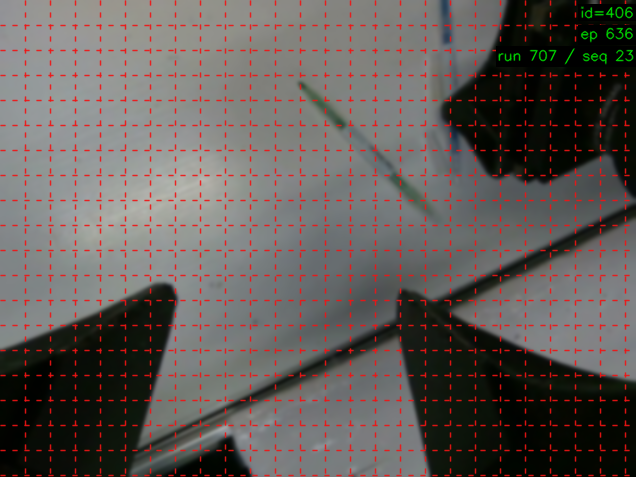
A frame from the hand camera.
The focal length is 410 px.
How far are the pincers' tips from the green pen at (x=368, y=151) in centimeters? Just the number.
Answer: 18.6
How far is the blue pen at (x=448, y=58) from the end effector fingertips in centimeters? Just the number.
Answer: 24.9
